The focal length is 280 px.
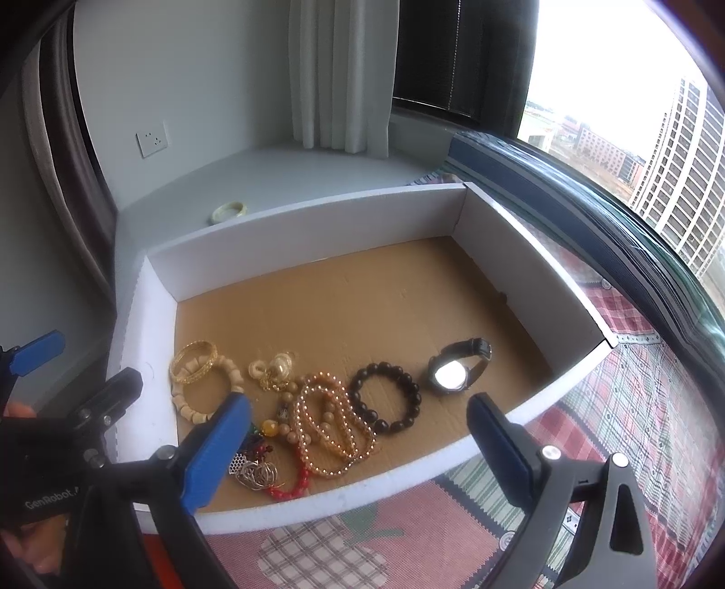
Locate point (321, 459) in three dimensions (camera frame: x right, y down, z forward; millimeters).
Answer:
(-36, 139, 236)

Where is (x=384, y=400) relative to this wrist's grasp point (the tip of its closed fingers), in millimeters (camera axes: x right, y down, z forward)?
(24, 54, 145)

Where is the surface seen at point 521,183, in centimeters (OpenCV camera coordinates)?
(35.1, -27.8, 48.4)

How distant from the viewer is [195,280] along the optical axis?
33.0 cm

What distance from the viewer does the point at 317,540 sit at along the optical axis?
7.37 inches

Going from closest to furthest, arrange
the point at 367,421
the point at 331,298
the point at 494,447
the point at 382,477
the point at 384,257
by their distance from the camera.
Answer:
the point at 494,447
the point at 382,477
the point at 367,421
the point at 331,298
the point at 384,257

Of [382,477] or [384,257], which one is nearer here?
[382,477]

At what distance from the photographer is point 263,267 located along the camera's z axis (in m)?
0.366

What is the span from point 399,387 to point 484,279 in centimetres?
21.8

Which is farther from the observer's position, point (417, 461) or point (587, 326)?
point (587, 326)

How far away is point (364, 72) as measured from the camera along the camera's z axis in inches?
19.73

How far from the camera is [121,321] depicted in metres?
0.198

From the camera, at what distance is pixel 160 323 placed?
0.272 metres

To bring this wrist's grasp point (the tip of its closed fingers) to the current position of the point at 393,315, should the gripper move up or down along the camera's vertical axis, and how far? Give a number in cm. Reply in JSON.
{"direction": "up", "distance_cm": 3.2}

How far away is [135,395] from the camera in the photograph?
0.102 m

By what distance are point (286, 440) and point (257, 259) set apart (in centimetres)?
23.1

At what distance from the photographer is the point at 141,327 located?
0.726 ft

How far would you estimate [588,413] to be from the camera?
0.255m

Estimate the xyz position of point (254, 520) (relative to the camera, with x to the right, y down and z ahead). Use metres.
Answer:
(-0.063, 0.126, 0.124)

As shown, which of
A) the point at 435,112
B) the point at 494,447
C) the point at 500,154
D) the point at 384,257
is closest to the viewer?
the point at 494,447

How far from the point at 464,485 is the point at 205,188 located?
0.782m

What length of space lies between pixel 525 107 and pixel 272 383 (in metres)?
0.821

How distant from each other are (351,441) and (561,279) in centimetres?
29.1

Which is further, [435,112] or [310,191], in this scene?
[435,112]

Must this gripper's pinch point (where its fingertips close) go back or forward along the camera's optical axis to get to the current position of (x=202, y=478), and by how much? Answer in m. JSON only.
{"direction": "back", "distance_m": 0.062}

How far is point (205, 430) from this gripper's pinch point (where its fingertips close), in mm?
73

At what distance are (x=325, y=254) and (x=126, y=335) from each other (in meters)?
0.282
